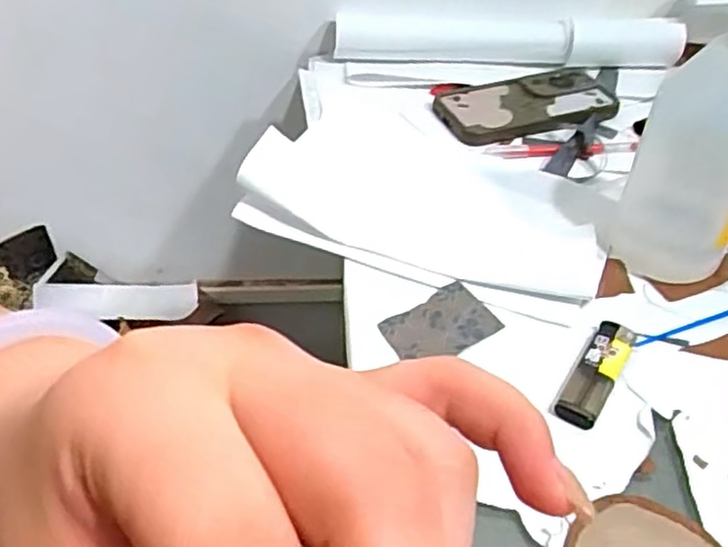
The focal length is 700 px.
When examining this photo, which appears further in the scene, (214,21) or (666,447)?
(214,21)

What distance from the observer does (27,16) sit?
636 mm

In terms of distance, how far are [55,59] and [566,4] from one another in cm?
51.6

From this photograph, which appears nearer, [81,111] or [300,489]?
[300,489]

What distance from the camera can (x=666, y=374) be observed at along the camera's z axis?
0.410 m

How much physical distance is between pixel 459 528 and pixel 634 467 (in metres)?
0.270

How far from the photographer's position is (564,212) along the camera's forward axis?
51.9 cm

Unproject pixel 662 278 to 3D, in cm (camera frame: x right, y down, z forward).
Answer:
(20.5, 0.3, 47.9)

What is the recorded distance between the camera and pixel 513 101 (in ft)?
2.089

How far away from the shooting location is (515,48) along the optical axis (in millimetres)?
700

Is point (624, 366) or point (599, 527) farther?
point (624, 366)

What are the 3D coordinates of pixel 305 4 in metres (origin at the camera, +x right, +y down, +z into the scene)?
(-0.059, -0.271, 0.702)

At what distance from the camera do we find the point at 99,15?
0.618m

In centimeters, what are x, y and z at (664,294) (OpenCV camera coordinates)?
(20.0, 1.4, 46.6)

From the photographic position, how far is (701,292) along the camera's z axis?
0.464 metres

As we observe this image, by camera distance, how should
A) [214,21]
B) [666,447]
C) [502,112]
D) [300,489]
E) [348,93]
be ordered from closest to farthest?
[300,489], [666,447], [502,112], [348,93], [214,21]

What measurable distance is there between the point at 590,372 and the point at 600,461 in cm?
5.5

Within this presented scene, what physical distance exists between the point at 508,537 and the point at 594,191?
0.311 m

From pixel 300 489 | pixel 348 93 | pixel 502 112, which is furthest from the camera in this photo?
pixel 348 93

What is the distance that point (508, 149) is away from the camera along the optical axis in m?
0.583

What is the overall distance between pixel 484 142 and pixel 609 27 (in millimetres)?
219

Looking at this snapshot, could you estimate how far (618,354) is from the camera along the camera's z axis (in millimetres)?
408
